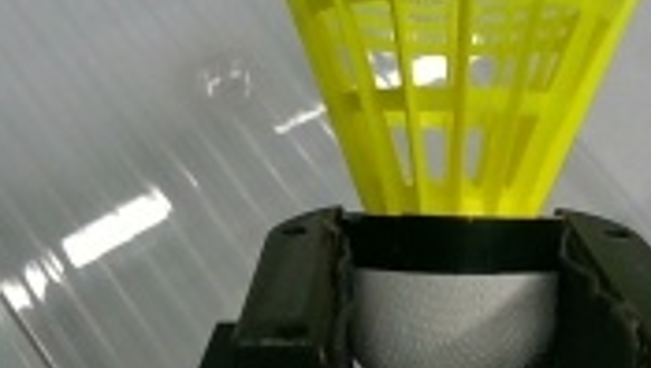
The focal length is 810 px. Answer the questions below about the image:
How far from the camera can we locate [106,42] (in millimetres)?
239

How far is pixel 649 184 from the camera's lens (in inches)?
9.54

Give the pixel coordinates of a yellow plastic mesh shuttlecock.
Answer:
[474, 13]

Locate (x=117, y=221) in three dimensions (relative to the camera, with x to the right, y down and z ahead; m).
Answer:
(-0.055, 0.010, 0.218)

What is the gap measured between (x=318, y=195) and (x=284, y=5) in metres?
0.062

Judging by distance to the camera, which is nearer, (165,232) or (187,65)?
(165,232)

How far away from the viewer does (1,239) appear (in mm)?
213

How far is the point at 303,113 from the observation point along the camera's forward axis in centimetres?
23.7

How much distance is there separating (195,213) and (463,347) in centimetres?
14.4

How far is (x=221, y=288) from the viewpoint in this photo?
8.43 inches

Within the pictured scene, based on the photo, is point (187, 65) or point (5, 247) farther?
point (187, 65)

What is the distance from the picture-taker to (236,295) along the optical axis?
21.4 cm

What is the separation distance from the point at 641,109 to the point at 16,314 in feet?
0.631

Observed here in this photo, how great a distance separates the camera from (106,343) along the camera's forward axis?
8.08 inches

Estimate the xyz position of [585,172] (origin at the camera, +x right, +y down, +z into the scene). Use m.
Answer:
(0.079, -0.003, 0.241)

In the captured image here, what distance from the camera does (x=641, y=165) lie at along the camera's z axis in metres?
0.245

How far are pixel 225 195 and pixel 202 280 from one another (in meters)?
0.025
